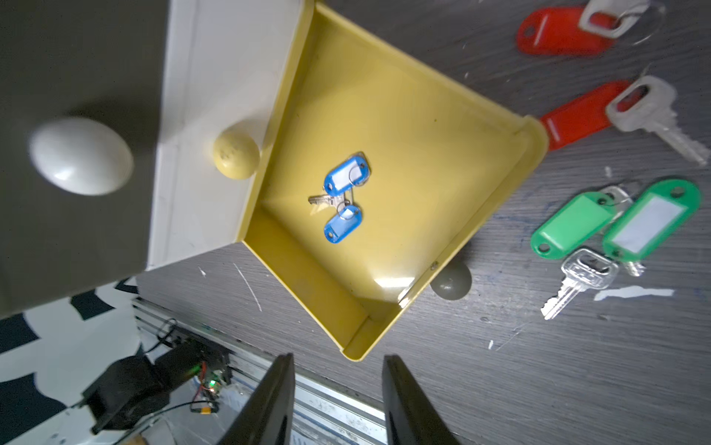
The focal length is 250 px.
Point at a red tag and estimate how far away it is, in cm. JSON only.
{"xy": [578, 119], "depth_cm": 14.8}
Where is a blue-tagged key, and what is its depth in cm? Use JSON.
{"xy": [351, 173], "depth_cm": 23.1}
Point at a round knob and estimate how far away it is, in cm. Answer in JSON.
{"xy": [80, 153], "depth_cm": 9.8}
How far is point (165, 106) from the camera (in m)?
0.126
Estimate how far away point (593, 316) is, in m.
0.167
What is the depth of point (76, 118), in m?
0.101
